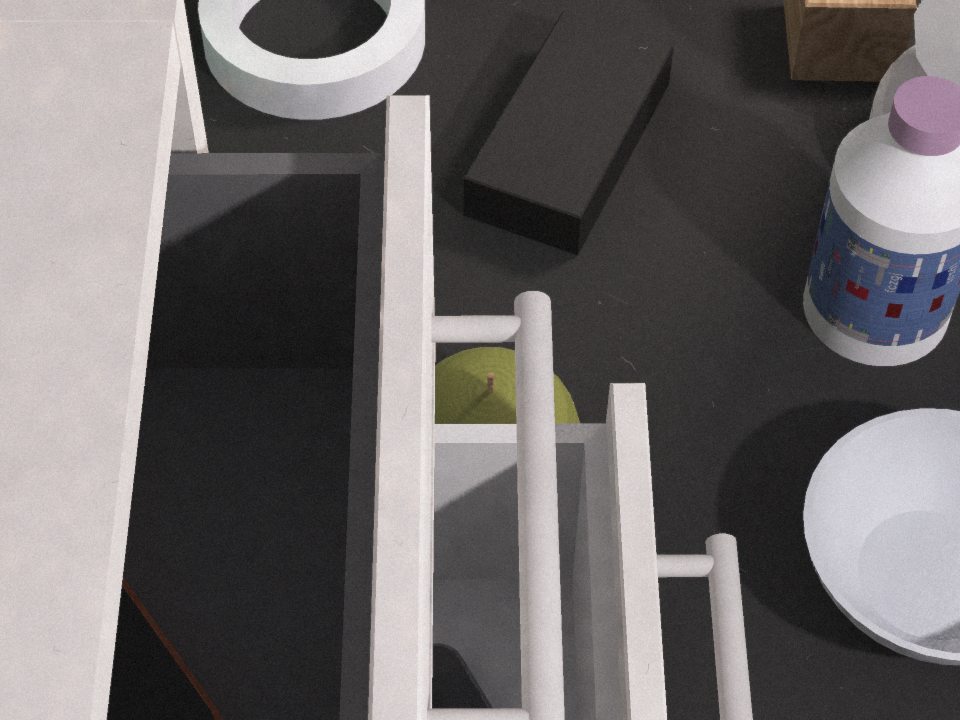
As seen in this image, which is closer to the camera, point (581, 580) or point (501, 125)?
point (581, 580)

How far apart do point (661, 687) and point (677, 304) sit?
291 mm

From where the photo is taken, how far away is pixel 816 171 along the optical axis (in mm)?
907

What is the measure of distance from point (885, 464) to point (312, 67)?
0.323 meters

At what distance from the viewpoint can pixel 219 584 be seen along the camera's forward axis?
59.7 centimetres

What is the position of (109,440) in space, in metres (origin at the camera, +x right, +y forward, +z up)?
(-0.087, 0.460, -0.019)

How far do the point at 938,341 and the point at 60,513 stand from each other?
0.498 m

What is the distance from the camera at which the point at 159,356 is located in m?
0.637

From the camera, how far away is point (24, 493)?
1.483ft

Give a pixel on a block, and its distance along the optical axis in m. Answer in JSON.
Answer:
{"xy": [846, 37], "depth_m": 0.915}

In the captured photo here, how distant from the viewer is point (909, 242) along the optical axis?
2.543 feet

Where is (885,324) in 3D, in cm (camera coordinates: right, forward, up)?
(16.9, 82.0, 1.5)

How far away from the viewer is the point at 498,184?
86.6cm

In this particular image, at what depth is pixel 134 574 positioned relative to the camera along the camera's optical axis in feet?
1.964

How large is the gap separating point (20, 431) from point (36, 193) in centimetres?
7.3

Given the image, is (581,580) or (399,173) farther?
(581,580)

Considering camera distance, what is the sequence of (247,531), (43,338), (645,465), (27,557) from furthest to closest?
(645,465), (247,531), (43,338), (27,557)

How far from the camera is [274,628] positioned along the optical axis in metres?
0.588
